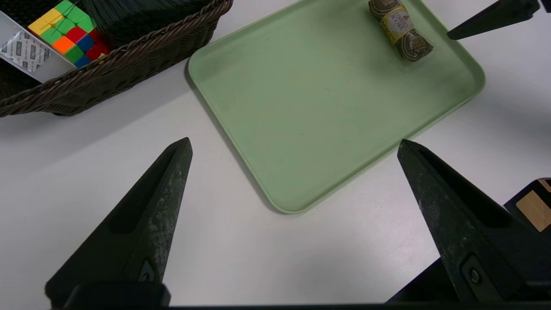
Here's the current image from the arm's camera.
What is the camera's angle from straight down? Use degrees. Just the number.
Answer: 16
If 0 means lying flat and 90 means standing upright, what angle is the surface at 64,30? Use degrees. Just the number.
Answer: 7
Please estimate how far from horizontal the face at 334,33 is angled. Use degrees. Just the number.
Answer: 0
